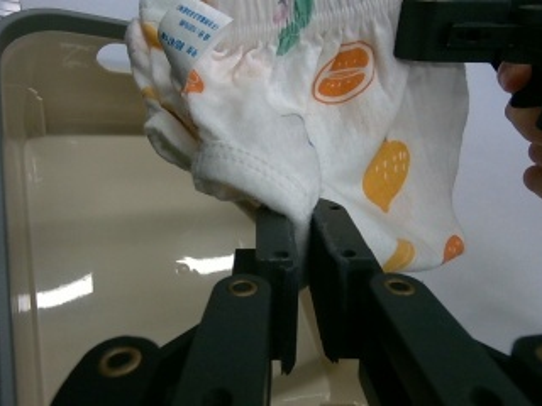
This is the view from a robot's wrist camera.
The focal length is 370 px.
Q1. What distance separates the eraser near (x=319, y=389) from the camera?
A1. not visible

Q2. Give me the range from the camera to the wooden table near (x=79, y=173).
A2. not in frame

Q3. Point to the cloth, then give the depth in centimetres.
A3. (x=332, y=109), 14.6cm

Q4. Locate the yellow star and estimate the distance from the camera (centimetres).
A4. not visible

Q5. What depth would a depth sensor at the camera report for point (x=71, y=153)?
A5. ~25.8cm

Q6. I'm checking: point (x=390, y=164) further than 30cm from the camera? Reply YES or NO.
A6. NO

